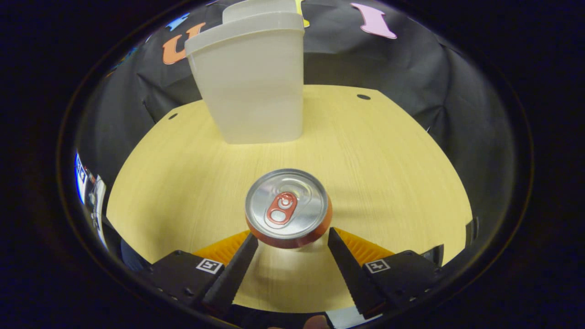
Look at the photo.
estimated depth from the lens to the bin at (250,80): 0.17 m
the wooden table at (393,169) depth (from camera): 0.22 m
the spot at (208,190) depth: 0.22 m
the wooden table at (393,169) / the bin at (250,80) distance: 0.28 m
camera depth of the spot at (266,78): 0.17 m
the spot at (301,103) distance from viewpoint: 0.22 m
